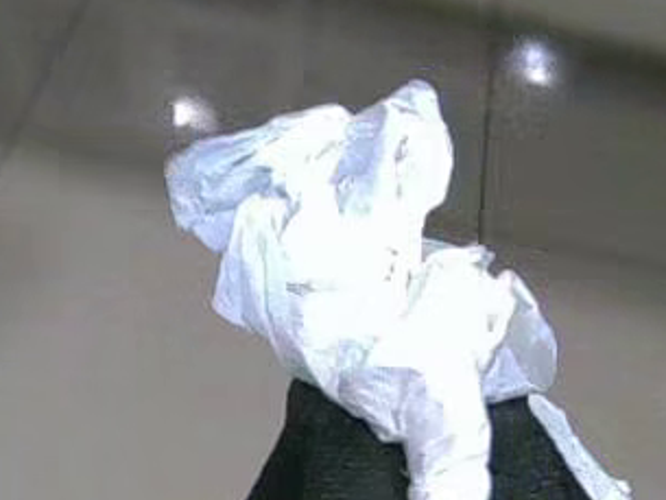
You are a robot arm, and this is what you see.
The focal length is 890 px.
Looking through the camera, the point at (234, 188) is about 10 centimetres away.
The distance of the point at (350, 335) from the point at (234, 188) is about 3 centimetres.
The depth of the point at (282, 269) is 8 centimetres.
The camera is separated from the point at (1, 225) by 92 centimetres.
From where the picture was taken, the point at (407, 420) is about 7 centimetres away.
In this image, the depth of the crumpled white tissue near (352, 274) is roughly 8 centimetres.
